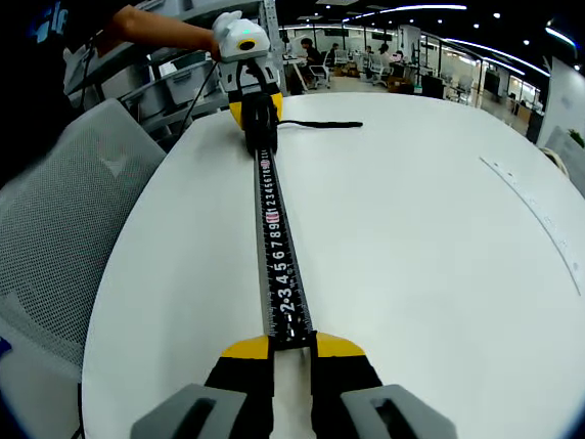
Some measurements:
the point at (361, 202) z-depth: 21 cm.
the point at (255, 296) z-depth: 15 cm.
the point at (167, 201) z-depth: 25 cm.
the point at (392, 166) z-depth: 25 cm.
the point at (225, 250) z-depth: 18 cm.
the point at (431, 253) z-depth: 15 cm.
